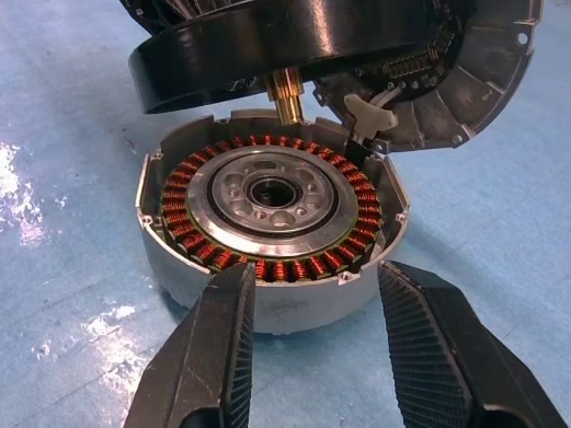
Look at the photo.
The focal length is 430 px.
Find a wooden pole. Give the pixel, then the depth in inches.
I don't see the wooden pole anywhere in the frame.
